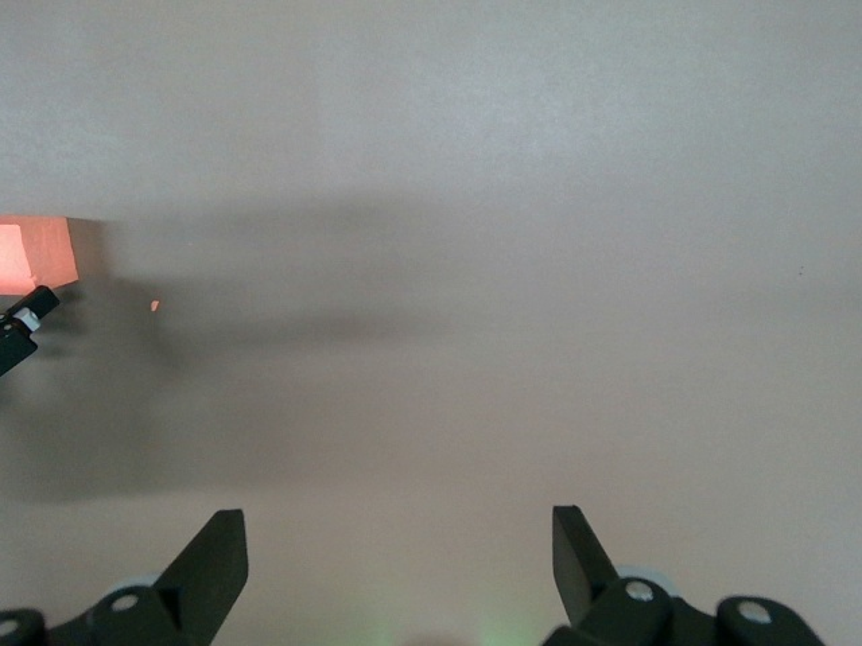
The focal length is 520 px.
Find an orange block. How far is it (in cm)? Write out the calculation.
Pixel: (37, 256)
Endpoints: (39, 216), (39, 284)
Size in the image = 284 - 216 = 68 px
Real size ≈ 6.2 cm
Distance from the camera = focal length * real size / size in the image = 520 * 6.2 / 68 = 47.4 cm
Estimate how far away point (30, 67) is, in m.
0.459
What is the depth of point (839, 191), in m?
0.497
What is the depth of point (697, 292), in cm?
52.8
